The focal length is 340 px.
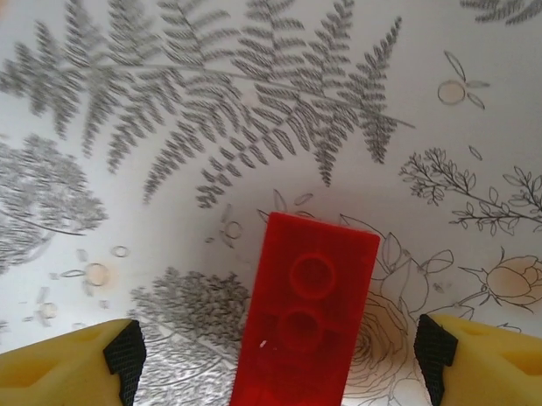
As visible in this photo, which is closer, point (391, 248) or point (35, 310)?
point (391, 248)

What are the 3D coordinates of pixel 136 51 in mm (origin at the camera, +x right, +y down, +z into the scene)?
(-51, -58, 129)

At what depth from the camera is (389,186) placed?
0.12 meters

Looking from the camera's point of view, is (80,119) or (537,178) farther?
(80,119)

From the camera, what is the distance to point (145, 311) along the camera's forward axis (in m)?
0.13

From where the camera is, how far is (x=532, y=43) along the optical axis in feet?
0.35

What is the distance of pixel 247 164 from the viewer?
0.12m

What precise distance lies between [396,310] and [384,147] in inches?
2.18

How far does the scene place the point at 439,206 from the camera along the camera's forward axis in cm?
11.2

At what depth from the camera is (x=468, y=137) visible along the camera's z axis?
0.11 meters

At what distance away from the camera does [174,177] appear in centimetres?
12.7

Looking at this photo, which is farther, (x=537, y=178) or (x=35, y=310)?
(x=35, y=310)

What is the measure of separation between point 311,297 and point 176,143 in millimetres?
74

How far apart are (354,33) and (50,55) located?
0.12m

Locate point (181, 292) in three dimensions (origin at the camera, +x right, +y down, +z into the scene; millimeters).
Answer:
(-33, 33, 127)

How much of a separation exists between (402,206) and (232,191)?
0.194 ft

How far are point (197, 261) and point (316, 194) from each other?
50 millimetres

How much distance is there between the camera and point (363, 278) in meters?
0.10

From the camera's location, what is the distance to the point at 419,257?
0.11 meters

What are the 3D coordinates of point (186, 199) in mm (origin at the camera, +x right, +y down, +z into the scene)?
(-31, -1, 126)

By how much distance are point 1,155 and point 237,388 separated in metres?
0.13
